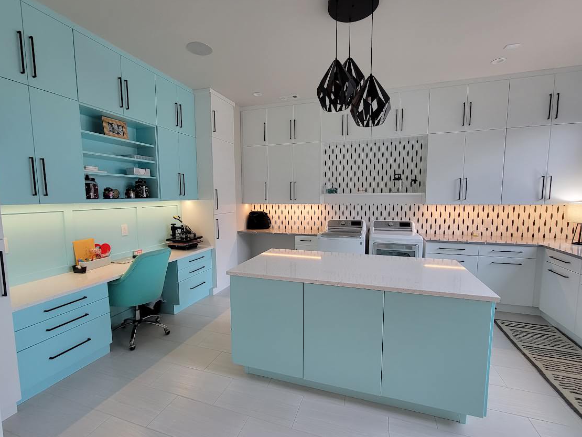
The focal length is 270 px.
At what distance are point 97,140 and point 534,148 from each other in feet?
15.9

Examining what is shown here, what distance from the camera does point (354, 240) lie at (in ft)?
11.8

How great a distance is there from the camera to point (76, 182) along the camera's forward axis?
7.44ft

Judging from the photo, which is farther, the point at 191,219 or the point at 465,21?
the point at 191,219

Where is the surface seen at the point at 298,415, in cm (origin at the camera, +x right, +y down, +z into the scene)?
(5, 127, 175)

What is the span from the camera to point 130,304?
2456 millimetres

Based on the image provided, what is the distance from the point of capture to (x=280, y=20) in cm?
215

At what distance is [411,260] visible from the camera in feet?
7.41

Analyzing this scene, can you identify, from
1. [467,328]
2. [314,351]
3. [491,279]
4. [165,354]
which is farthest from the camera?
[491,279]

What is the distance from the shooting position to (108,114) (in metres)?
2.64

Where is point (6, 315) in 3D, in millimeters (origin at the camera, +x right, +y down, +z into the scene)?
(-1746, 592, 1660)

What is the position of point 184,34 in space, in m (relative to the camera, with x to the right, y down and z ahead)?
(-0.92, -1.59, 2.34)

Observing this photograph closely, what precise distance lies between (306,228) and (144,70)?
2.98 m

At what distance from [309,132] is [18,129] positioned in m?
3.14

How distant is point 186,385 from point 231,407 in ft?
1.42

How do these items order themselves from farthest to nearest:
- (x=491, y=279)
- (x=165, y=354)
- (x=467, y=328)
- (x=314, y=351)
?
(x=491, y=279)
(x=165, y=354)
(x=314, y=351)
(x=467, y=328)

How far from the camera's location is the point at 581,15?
2090mm

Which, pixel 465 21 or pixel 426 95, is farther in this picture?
pixel 426 95

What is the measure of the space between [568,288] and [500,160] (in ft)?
5.13

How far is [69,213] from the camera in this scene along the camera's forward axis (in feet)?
8.18

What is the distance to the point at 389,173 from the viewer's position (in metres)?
4.04

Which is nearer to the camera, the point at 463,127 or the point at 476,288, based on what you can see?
the point at 476,288

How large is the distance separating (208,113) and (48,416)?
3308 millimetres
